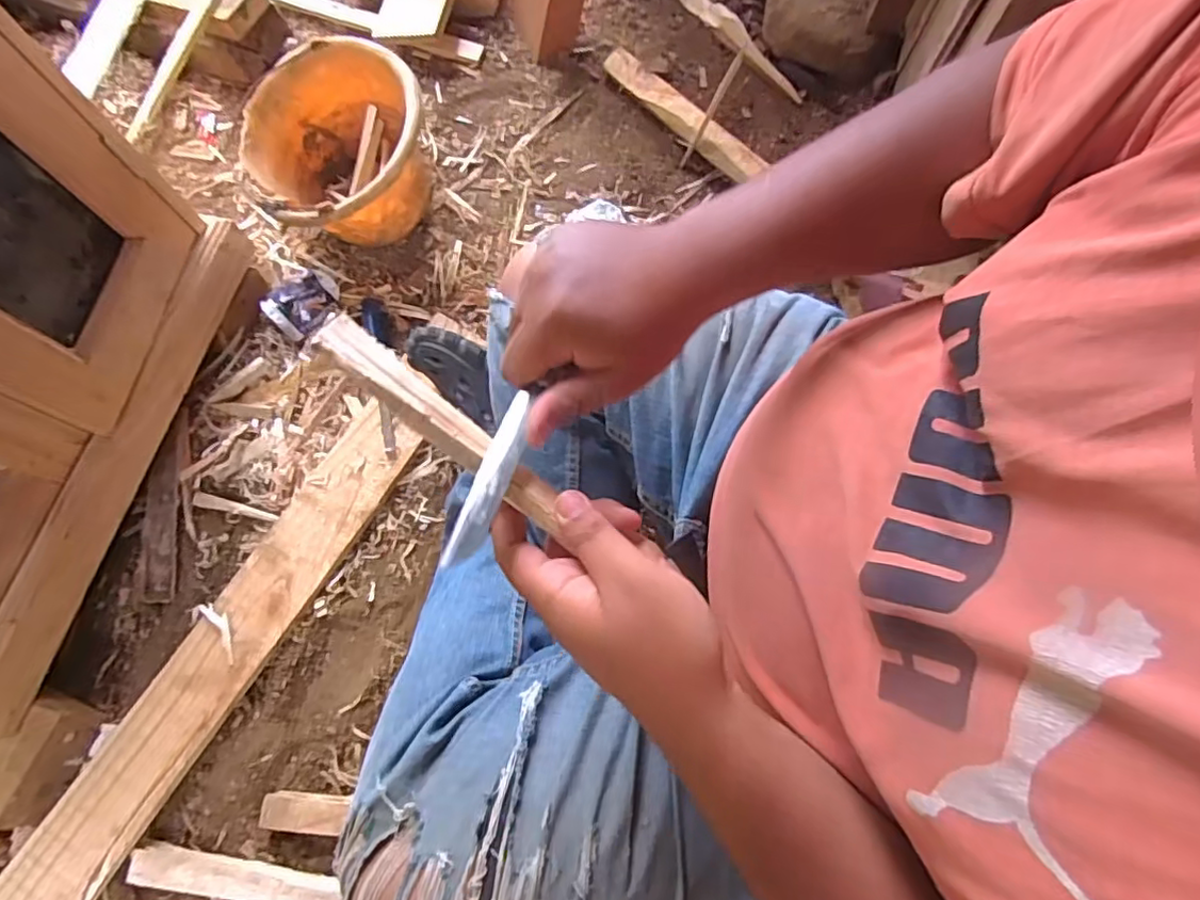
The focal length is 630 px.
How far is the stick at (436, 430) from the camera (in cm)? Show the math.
Opposite edges: (321, 326), (554, 513)
Physical size ≈ 16.2 cm
Apparent size = √((554 - 321)² + (513 - 326)²) = 299 px
Depth = focal length × physical size / apparent size = 630 × 16.2 / 299 = 34.1 cm
